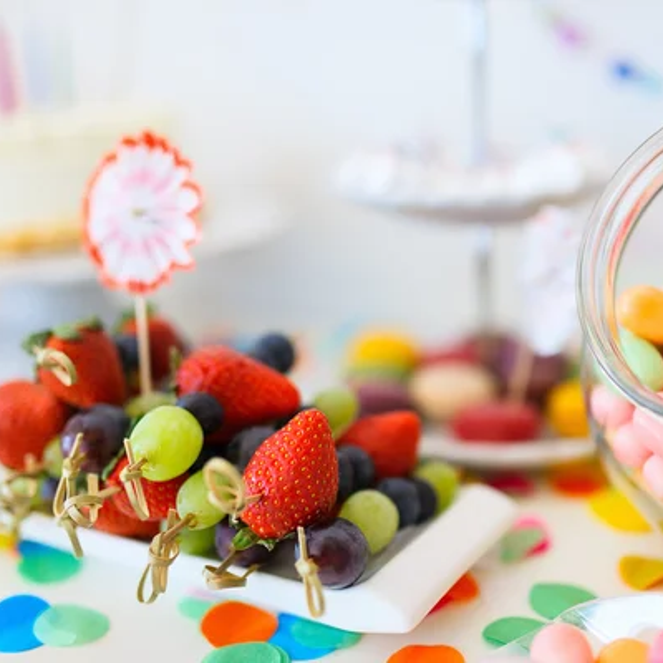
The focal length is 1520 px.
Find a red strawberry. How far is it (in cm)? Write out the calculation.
Location: (292, 478)
Endpoints: (264, 537), (320, 413)
Span in pixels = sqrt((320 - 264)**2 + (537 - 413)**2) = 136 px
Real span ~ 3.7 cm
Depth = focal length * real span / span in pixels = 1520 * 3.7 / 136 = 41.4 cm
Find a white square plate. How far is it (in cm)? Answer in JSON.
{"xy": [277, 589], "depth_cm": 43.6}
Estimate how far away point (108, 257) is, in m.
0.475
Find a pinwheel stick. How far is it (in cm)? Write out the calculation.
Location: (143, 343)
Endpoints: (140, 295), (146, 395)
Span in pixels = sqrt((146 - 140)**2 + (395 - 295)**2) = 100 px
Real span ~ 3.2 cm
Depth = focal length * real span / span in pixels = 1520 * 3.2 / 100 = 48.6 cm
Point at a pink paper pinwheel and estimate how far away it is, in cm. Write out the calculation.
Location: (141, 214)
Endpoints: (133, 294), (150, 133)
Span in pixels = sqrt((150 - 133)**2 + (294 - 133)**2) = 162 px
Real span ~ 5.0 cm
Depth = focal length * real span / span in pixels = 1520 * 5.0 / 162 = 46.9 cm
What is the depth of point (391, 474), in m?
0.481
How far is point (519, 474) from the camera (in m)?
0.554
